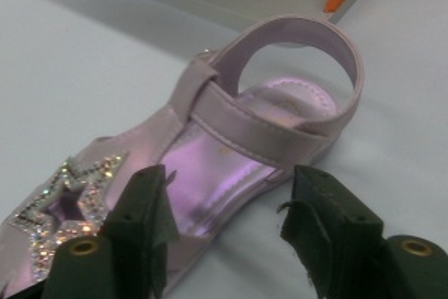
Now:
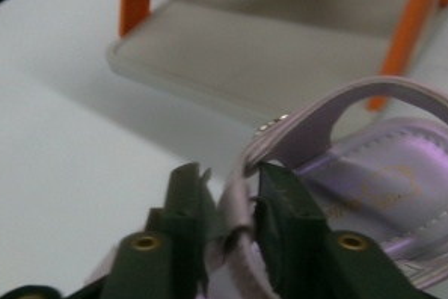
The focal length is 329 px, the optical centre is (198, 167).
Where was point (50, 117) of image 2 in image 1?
[19, 10]
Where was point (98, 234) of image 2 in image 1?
[71, 105]
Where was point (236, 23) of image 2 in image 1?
out of view
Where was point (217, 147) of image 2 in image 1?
[189, 39]
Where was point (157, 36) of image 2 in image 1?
out of view
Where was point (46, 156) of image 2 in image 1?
[14, 42]
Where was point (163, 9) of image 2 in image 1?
out of view
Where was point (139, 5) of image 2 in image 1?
out of view
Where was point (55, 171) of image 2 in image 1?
[25, 55]
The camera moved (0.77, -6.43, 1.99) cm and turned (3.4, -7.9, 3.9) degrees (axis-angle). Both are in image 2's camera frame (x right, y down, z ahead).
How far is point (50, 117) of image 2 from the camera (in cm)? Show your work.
Match in image 1: (19, 10)
Lens distortion: small
Without the rotation = (19, 10) rotated by (-3.4, 7.9, -3.9) degrees = (69, 52)
Shift in y = 52 - 117 = -65 px
Pixels from centre = 52 - 167 = -115 px
Depth = (focal length × move down - pixels from centre × move ahead) / shift = (329 × (-6.43) - (-115) × 1.99) / (-65) = (-2115.47 - (-228.85)) / (-65) = -1886.62 / (-65) = 29.0 cm
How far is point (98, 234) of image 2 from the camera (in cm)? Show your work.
Match in image 1: (71, 105)
Lens distortion: small
Without the rotation = (71, 105) rotated by (-3.4, 7.9, -3.9) degrees = (119, 134)
Shift in y = 134 - 234 = -100 px
Pixels from centre = 134 - 167 = -33 px
Depth = (focal length × move down - pixels from centre × move ahead) / shift = (329 × (-6.43) - (-33) × 1.99) / (-100) = (-2115.47 - (-65.67)) / (-100) = -2049.8 / (-100) = 20.5 cm
